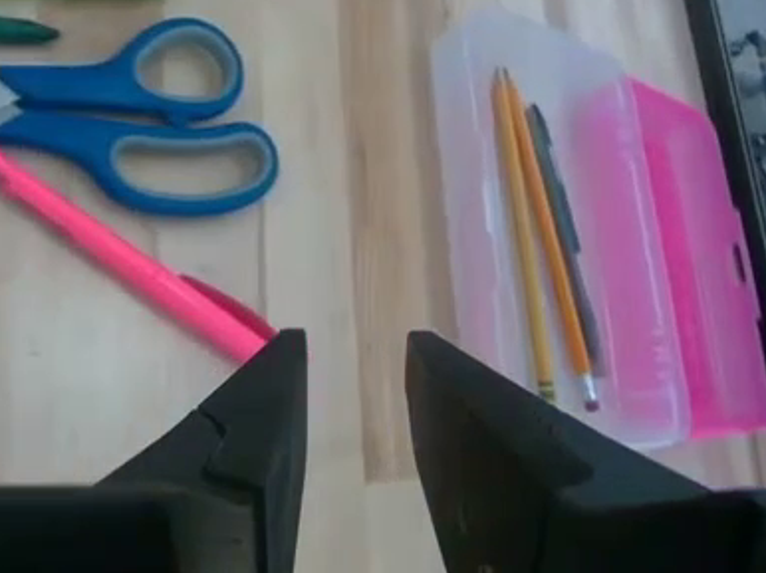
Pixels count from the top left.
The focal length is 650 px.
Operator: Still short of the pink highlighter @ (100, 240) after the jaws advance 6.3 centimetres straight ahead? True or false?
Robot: True.
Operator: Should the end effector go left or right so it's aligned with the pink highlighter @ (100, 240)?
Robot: Left.
